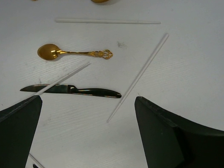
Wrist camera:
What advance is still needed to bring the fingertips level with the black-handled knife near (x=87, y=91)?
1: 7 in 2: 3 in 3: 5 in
3: 5 in

